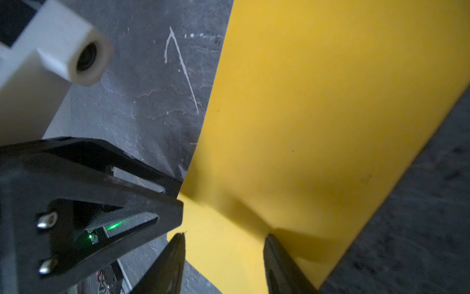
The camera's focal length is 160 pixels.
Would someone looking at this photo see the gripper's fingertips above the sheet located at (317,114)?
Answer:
no
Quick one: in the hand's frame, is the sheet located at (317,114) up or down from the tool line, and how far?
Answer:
up by 6.7 cm
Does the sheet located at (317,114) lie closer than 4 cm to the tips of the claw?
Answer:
no
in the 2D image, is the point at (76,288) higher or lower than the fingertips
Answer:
lower
